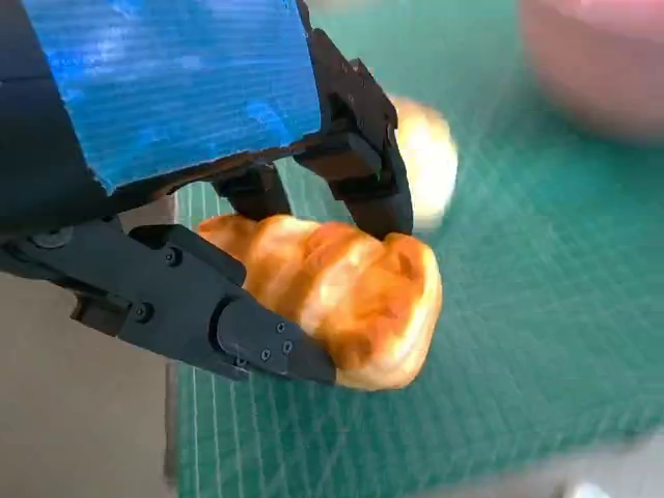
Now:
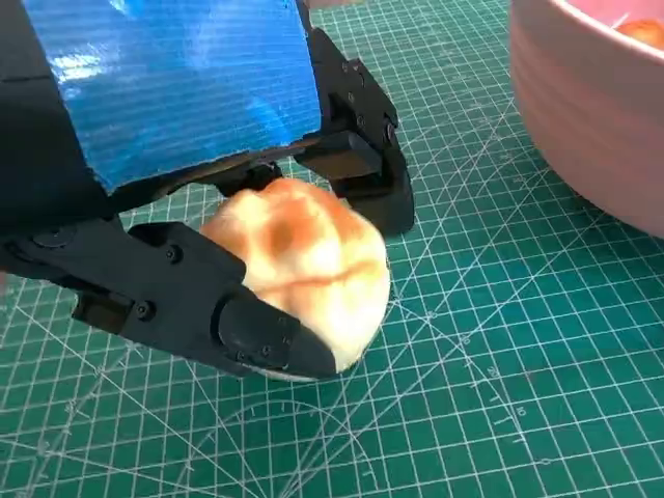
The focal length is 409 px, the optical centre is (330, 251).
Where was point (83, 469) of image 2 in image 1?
hidden
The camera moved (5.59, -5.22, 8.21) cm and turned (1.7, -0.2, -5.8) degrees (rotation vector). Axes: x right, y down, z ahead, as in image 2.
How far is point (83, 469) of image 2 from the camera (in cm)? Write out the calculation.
Same point in image 1: hidden, so can't triangulate
Depth ≈ 14.2 cm
